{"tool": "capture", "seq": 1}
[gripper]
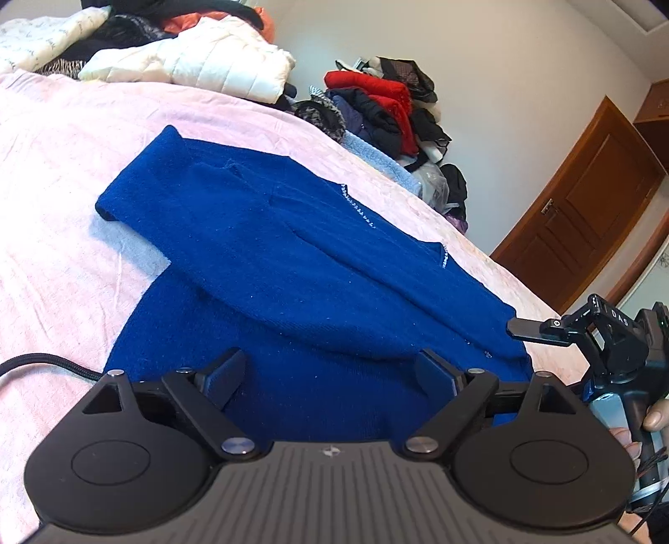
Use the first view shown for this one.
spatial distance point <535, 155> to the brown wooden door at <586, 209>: 608 millimetres
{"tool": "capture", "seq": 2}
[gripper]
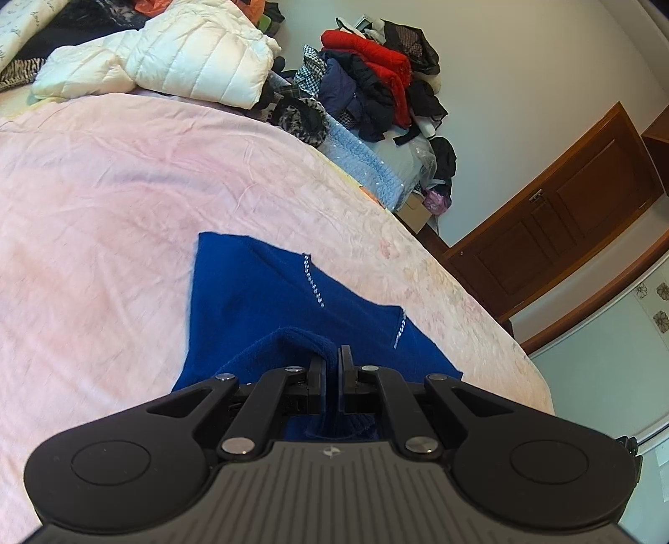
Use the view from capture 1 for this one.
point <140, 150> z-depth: 229 millimetres
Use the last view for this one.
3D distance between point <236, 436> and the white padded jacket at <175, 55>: 598 millimetres
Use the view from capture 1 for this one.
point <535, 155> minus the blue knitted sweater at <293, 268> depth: 1628 millimetres
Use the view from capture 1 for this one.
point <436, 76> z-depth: 1876 millimetres
